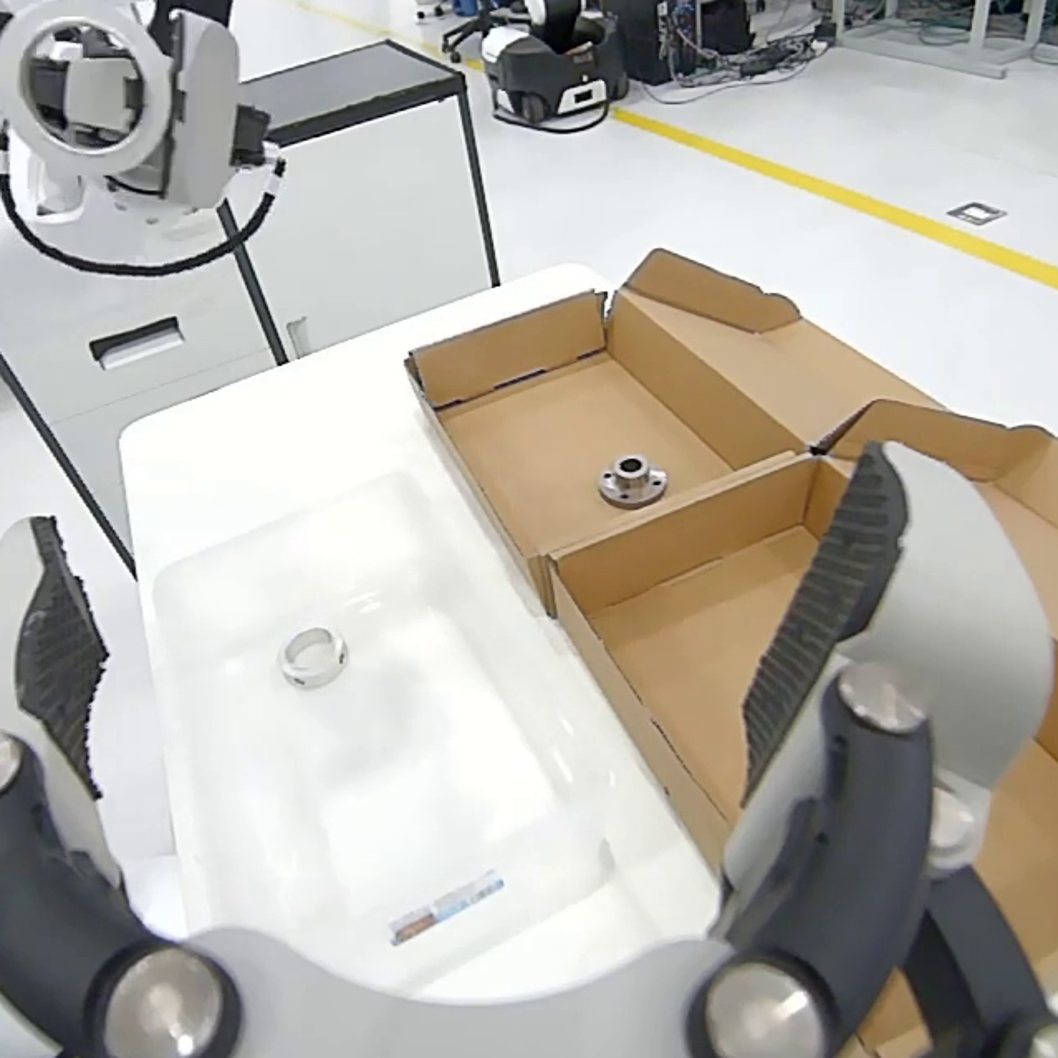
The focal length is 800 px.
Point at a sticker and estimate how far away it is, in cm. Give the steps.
Position in the image: (487, 886)
Edge pixels: (391, 936), (502, 879)
Apparent size = √((502 - 391)² + (936 - 879)²) = 125 px
True size ≈ 6.7 cm
Distance = focal length · true size / apparent size = 800 · 6.7 / 125 = 42.9 cm
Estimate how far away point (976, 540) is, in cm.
8.6
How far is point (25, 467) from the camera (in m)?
2.135
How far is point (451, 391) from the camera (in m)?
0.803
